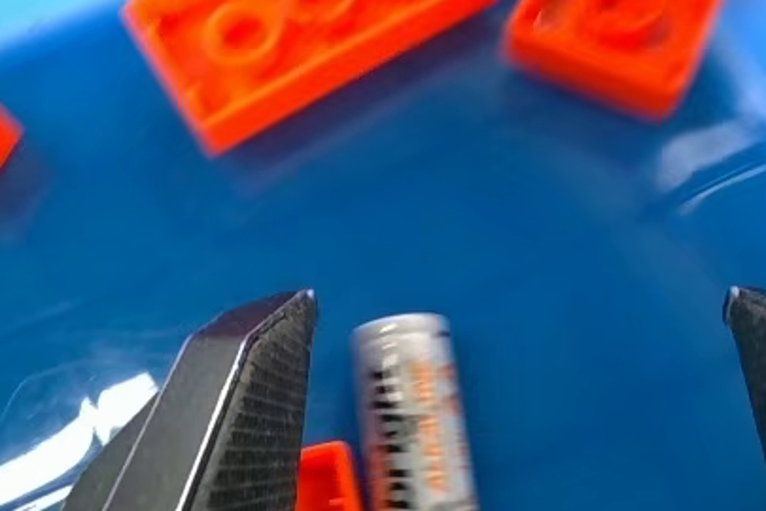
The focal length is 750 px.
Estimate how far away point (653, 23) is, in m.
0.146
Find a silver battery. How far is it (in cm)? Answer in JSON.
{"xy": [413, 432], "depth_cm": 11.8}
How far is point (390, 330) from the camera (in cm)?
12.4
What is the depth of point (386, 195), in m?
0.147
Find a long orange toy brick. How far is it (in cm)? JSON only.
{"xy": [258, 33], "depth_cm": 14.6}
